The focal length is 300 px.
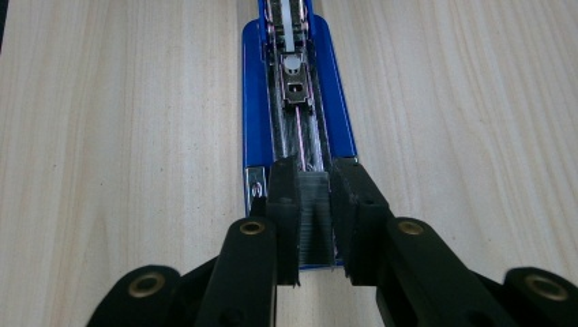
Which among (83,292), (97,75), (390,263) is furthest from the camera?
(97,75)

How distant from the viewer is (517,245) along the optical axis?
0.474ft

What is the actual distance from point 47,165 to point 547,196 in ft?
0.854

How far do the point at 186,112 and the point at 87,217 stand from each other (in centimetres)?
7.3

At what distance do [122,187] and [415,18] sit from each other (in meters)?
0.190

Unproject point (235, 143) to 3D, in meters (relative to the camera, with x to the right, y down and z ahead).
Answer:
(-0.028, -0.010, 0.157)

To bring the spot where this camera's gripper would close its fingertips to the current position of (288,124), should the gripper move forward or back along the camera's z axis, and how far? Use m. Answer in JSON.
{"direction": "forward", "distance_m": 0.027}

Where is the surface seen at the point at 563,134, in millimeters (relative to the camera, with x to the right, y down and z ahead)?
(147, -16, 157)

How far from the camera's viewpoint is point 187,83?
166mm

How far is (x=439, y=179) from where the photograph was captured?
0.152m

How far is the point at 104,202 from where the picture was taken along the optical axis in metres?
0.151

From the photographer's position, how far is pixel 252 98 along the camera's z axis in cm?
15.1

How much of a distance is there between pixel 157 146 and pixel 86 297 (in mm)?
80

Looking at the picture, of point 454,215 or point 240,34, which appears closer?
point 454,215

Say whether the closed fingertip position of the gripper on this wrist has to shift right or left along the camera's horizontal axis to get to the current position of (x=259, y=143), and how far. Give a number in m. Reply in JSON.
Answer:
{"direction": "left", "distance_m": 0.023}

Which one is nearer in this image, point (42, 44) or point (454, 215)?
point (454, 215)

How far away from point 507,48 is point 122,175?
22.6 centimetres

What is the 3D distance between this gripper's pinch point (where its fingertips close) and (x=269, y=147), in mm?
38

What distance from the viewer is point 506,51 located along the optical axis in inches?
6.66

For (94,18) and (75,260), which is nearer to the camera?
(75,260)

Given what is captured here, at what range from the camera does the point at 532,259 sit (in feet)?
0.469

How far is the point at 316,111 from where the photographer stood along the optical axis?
13.9cm

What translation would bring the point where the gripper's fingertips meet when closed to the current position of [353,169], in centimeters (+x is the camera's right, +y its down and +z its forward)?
(1.1, -0.5, -2.0)

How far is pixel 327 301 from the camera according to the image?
5.50 inches

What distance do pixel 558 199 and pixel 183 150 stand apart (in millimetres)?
194

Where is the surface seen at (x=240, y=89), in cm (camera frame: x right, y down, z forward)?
(-2.7, -4.1, 16.5)

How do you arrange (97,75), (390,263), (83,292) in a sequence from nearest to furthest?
(390,263), (83,292), (97,75)
